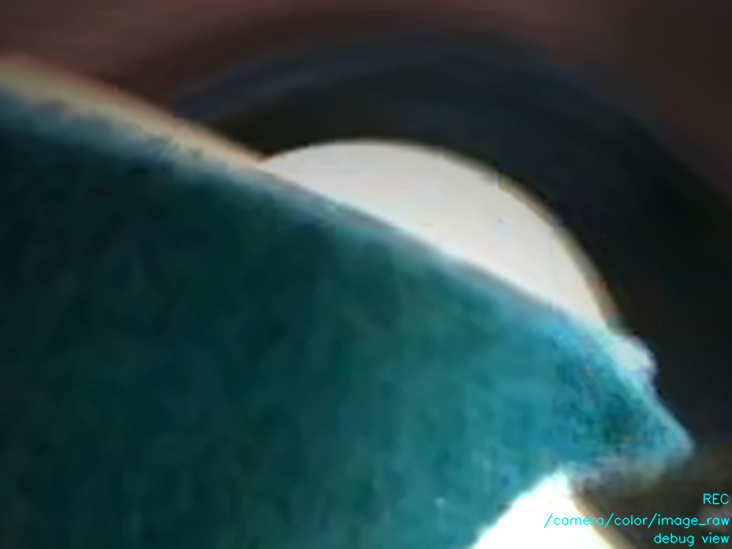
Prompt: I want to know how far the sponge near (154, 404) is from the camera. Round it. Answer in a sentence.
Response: The estimated depth of the sponge near (154, 404) from the camera is 3 inches.

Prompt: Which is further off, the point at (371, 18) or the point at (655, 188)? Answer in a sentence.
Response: Of the point at (371, 18) and the point at (655, 188), the one farther from the camera is the point at (655, 188).

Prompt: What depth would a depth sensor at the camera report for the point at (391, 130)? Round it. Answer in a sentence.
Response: From the lens, the point at (391, 130) is about 12 inches away.

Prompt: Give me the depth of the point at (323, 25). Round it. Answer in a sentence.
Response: The camera sees the point at (323, 25) at a depth of 12 inches.

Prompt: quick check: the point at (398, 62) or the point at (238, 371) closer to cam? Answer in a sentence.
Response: Of the two, the point at (398, 62) and the point at (238, 371), the one nearest the camera is the point at (238, 371).

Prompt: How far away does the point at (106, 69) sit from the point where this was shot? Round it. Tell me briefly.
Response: The point at (106, 69) sits 11 inches from the camera.

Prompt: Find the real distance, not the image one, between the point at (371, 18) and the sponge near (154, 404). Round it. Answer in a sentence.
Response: The distance from the point at (371, 18) to the sponge near (154, 404) is 10 inches.

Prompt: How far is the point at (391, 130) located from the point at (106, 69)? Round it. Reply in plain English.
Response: Straight-line distance, the point at (391, 130) to the point at (106, 69): 3 inches.

